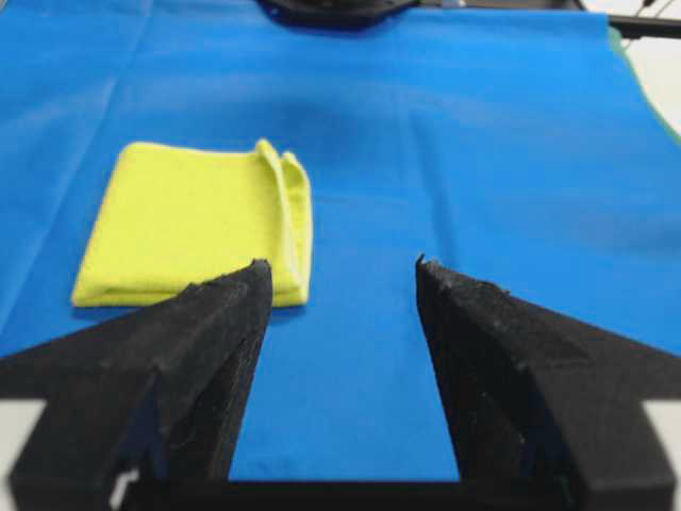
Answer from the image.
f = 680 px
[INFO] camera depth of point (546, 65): 711 mm
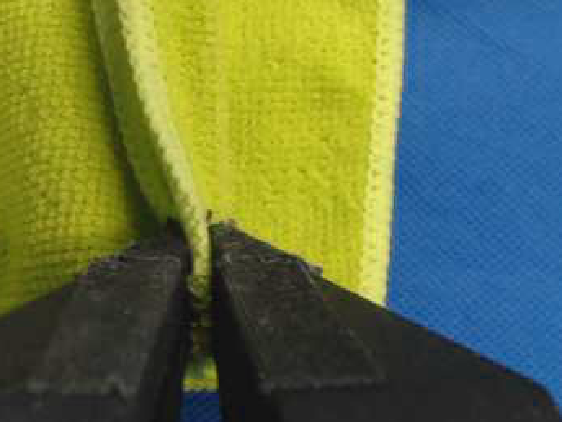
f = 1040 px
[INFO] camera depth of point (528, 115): 209 mm
